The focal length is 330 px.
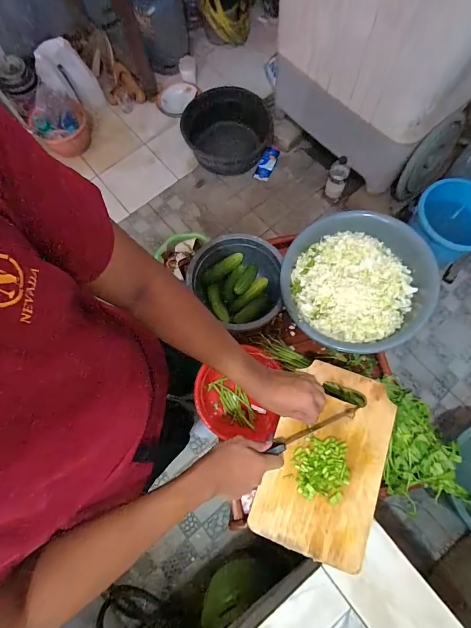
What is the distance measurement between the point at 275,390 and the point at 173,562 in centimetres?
105.4

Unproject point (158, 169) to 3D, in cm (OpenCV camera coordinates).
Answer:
(-38.2, -71.9, 166.5)

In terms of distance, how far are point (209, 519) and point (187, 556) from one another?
14.0 cm

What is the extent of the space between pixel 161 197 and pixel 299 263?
1.119 metres

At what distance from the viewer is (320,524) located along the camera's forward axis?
1.728 ft

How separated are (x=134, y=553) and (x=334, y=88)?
1472mm

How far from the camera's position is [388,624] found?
1.901 ft

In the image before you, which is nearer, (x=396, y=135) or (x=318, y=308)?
(x=318, y=308)

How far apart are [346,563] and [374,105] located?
1366 millimetres

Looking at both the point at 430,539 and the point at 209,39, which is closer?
the point at 430,539

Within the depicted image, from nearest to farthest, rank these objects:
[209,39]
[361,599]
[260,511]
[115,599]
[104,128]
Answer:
[260,511]
[361,599]
[115,599]
[104,128]
[209,39]

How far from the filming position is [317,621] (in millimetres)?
581

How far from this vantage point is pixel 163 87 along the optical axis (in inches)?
72.79

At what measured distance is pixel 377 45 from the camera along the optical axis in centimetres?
108.2

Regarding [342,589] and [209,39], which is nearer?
[342,589]

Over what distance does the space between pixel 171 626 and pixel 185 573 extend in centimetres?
14.1

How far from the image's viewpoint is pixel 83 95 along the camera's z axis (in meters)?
1.732

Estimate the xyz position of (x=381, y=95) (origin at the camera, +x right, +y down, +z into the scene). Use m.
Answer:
(0.510, -0.765, 1.171)

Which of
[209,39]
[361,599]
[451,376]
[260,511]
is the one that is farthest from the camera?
[209,39]

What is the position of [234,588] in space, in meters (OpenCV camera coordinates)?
(-0.002, 0.870, 1.061)

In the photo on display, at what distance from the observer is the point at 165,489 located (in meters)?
0.421

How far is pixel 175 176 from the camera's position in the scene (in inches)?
64.99

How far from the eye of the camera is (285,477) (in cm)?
54.5
